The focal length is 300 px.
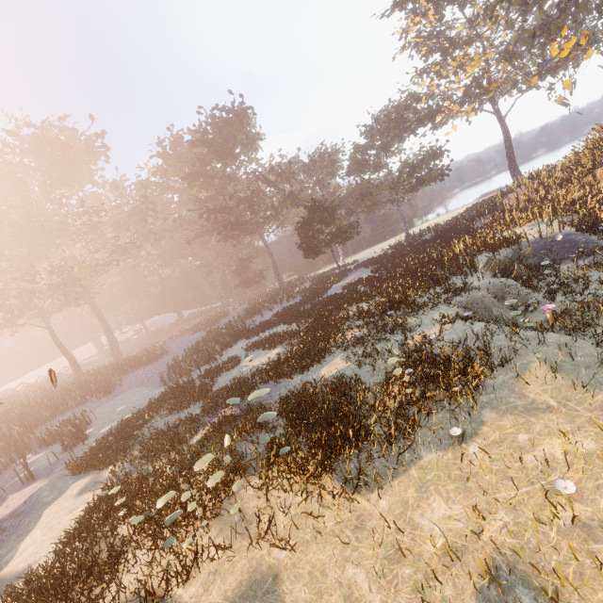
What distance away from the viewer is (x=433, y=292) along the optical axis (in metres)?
14.3

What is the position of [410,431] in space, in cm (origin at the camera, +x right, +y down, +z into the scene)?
(238, 286, 660)

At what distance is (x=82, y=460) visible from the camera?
13750mm

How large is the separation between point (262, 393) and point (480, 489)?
13.6 feet

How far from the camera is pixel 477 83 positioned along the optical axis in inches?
1283

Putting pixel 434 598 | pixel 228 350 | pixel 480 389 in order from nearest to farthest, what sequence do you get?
1. pixel 434 598
2. pixel 480 389
3. pixel 228 350

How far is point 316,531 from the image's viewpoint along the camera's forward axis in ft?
17.1

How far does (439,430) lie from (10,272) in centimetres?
4254

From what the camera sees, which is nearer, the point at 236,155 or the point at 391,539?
the point at 391,539

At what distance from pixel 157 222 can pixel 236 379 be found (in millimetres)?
52118

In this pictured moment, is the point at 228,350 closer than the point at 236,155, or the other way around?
the point at 228,350

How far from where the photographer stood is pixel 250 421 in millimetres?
9625

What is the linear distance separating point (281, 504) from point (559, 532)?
4.38 metres

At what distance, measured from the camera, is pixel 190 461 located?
9.64 m

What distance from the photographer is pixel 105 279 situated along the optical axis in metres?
64.6

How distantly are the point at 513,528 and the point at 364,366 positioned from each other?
6396 mm

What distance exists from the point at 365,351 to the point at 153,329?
7603 cm

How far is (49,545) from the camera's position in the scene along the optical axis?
8.39 meters

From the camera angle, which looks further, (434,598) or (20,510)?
(20,510)

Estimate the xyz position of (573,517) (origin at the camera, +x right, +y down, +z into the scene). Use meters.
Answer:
(3.49, 2.77, 3.87)

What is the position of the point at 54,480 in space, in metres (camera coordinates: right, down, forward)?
(-10.59, 7.64, 12.91)

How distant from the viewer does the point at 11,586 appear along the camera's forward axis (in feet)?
22.7

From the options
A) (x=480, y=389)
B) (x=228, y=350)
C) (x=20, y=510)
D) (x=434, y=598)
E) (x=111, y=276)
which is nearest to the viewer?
(x=434, y=598)
